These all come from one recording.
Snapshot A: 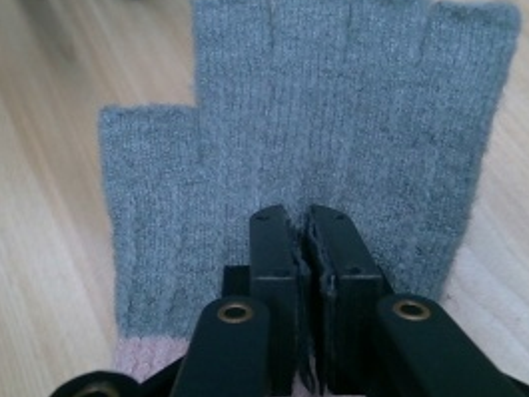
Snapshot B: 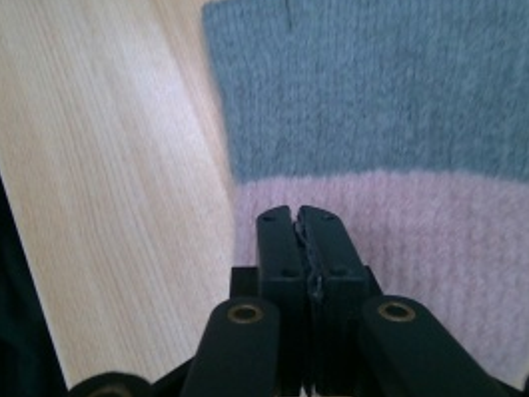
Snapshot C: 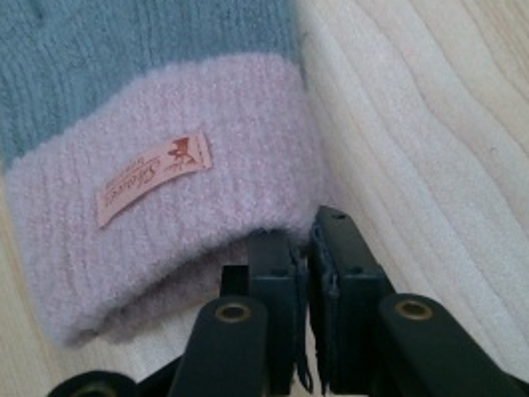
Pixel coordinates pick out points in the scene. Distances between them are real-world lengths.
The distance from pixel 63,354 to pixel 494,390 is 12.3 cm.
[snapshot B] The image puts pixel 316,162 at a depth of 12.7 cm.
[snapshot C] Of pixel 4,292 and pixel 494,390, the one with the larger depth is pixel 4,292.
